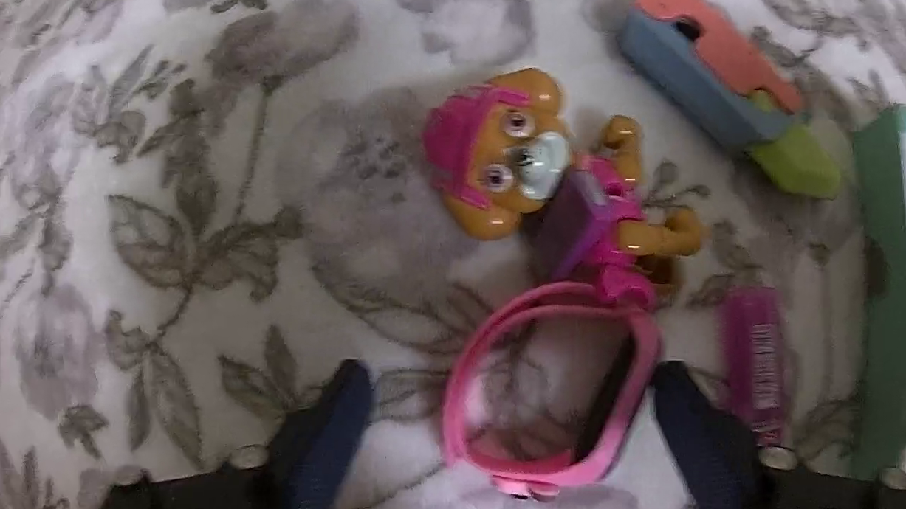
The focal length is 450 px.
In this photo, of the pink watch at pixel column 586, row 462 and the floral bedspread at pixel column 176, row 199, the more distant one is the floral bedspread.
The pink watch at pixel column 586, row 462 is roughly 5 cm across.
